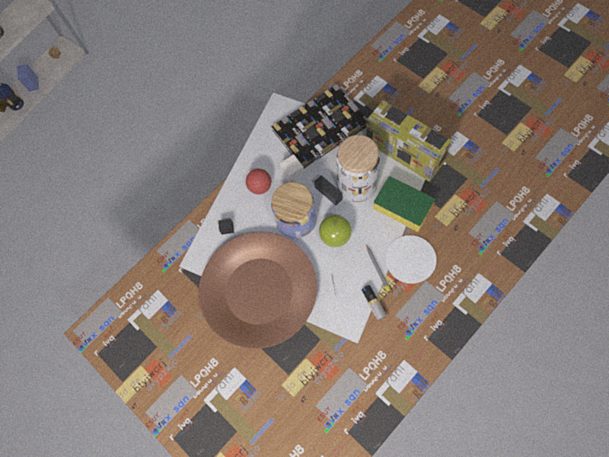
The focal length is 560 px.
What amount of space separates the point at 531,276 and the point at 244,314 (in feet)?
4.209

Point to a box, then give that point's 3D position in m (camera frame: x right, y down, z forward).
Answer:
[407,140], at (0.211, -0.180, 1.139)

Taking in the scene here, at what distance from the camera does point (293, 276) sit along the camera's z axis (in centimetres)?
114.7

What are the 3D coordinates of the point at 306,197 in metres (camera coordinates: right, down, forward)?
(0.004, -0.061, 1.100)

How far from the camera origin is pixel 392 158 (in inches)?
48.40

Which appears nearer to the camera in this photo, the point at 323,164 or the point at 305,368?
the point at 305,368

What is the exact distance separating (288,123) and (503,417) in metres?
1.247

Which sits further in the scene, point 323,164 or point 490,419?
point 490,419

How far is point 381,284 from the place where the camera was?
1132mm

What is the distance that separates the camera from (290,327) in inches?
43.18

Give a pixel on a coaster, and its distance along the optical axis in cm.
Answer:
[410, 259], 114.2 cm

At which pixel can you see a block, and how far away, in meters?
(328,190), 1.182 meters

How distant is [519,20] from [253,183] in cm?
76.2

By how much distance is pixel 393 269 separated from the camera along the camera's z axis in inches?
44.78

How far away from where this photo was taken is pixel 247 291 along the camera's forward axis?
114.6cm

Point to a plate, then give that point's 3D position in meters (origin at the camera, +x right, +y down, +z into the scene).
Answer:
[257, 290], at (-0.096, 0.128, 1.144)

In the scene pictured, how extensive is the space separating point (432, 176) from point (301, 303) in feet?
1.292

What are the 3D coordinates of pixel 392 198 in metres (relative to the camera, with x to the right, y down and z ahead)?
(0.183, -0.063, 1.158)

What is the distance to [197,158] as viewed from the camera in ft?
7.521

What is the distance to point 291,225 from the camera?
1.107 meters

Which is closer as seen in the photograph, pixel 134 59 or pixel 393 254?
pixel 393 254
